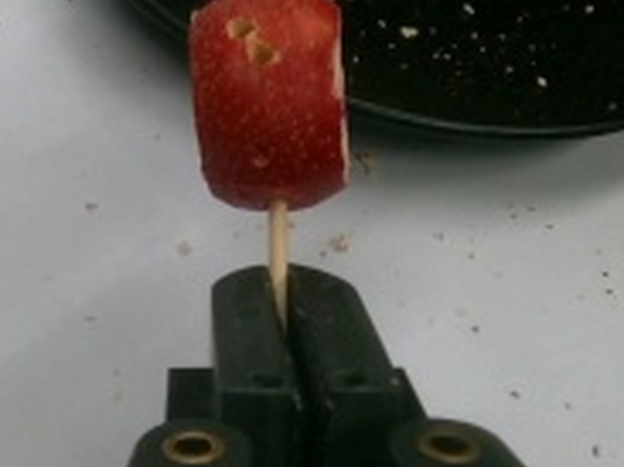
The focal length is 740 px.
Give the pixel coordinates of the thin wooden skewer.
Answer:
(274,233)

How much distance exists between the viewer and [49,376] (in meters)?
0.14

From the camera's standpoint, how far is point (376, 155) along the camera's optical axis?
20.0 centimetres

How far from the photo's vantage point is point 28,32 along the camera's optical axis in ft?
0.65

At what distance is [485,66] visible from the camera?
214 mm

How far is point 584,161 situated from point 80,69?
0.14 meters

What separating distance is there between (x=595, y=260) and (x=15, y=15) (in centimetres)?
16.6

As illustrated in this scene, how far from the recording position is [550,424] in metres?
0.16

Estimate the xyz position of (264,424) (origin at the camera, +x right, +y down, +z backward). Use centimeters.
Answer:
(-0.5, 2.0, -7.7)

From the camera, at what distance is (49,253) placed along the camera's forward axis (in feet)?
0.51

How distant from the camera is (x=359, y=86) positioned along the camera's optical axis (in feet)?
0.61

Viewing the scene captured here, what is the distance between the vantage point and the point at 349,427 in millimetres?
76

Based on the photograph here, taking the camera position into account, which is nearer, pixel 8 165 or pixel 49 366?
pixel 49 366

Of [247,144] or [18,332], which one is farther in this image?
[18,332]

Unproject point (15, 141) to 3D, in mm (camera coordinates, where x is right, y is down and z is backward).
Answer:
(-72, -22, -173)

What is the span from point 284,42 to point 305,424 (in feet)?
0.14

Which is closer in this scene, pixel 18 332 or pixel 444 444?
pixel 444 444
